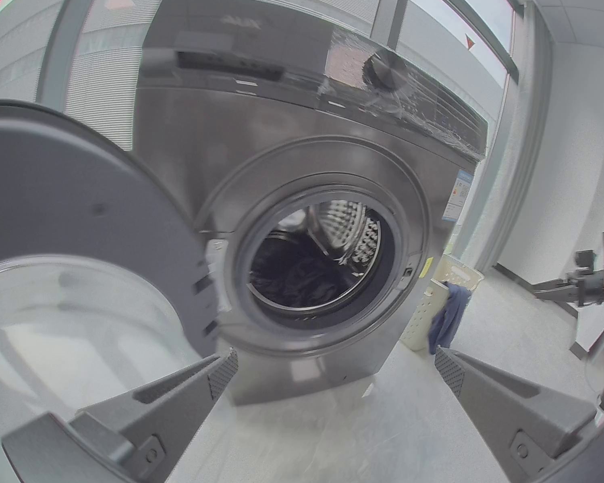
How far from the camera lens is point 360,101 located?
0.23 m

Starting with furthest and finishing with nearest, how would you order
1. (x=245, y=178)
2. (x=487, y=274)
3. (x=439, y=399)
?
(x=487, y=274) > (x=439, y=399) > (x=245, y=178)

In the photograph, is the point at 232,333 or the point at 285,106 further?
the point at 232,333

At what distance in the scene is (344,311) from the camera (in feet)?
1.51

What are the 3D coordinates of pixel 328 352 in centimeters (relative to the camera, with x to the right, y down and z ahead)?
(5.8, 26.6, 46.2)

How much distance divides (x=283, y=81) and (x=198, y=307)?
0.28 m

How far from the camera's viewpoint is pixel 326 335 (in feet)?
1.42

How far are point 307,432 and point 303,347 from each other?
297 millimetres

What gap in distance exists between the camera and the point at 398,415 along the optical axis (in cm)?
49.6

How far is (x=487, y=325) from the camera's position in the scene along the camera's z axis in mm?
912

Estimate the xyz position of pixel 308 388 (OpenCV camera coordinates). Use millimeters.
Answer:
(8, 428, 530)

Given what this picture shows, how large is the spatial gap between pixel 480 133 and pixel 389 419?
2.658ft

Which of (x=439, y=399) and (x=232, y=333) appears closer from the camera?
(x=232, y=333)

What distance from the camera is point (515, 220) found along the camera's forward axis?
1.50 m

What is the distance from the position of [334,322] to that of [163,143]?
0.44 m

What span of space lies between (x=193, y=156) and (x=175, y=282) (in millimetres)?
139

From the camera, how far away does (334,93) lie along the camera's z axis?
217 mm

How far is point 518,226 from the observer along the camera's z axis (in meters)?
1.51

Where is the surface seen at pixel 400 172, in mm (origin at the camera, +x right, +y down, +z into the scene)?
(153, -112, 300)

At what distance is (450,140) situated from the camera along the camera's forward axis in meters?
0.28

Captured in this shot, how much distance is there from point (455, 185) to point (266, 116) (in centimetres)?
36.2

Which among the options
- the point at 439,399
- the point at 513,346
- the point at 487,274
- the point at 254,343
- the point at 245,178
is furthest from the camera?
the point at 487,274

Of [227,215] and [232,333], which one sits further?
[232,333]
